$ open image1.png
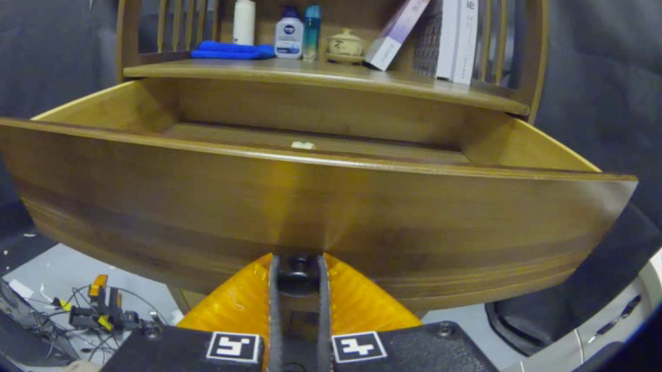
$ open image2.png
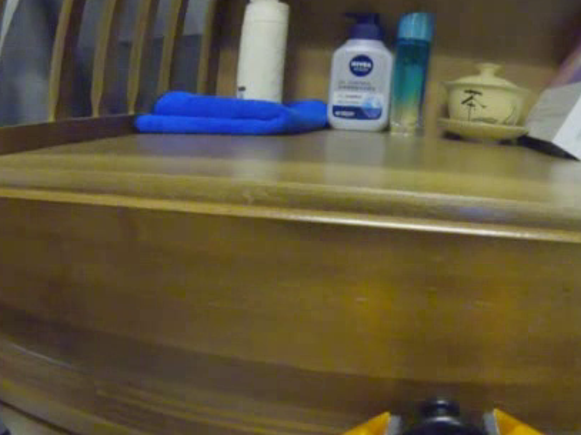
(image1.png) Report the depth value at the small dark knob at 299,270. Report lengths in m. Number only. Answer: 0.136
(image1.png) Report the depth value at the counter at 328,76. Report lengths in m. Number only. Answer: 0.290
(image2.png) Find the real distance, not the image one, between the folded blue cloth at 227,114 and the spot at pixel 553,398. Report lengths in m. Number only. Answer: 0.322
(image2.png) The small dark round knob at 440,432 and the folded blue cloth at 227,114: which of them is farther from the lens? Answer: folded blue cloth
